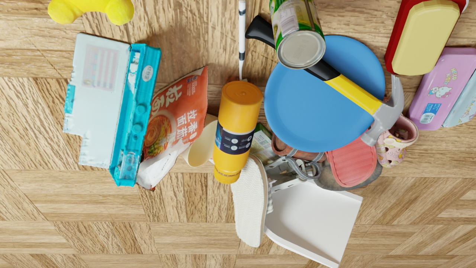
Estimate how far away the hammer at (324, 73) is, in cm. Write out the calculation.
Edges: (256, 16), (385, 130)
Actual size parallel to the image plane ≈ 29.8 cm
Size in the image = √((385 - 256)² + (130 - 16)²) = 172 px
Focal length ≈ 340 px
Depth = focal length × actual size / size in the image = 340 × 29.8 / 172 = 58.9 cm
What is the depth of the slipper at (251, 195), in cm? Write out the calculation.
Edges: (249, 155), (249, 246)
Actual size parallel to the image plane ≈ 22.5 cm
Size in the image = 246 - 155 = 91 px
Depth = focal length × actual size / size in the image = 340 × 22.5 / 91 = 84.1 cm
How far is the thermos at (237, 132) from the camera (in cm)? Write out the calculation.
Edges: (244, 81), (228, 184)
Actual size parallel to the image plane ≈ 21.2 cm
Size in the image = √((244 - 228)² + (184 - 81)²) = 104 px
Depth = focal length × actual size / size in the image = 340 × 21.2 / 104 = 69.3 cm
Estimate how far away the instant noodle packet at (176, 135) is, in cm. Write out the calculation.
Edges: (206, 66), (141, 186)
Actual size parallel to the image plane ≈ 25.5 cm
Size in the image = √((206 - 141)² + (186 - 66)²) = 136 px
Depth = focal length × actual size / size in the image = 340 × 25.5 / 136 = 63.8 cm
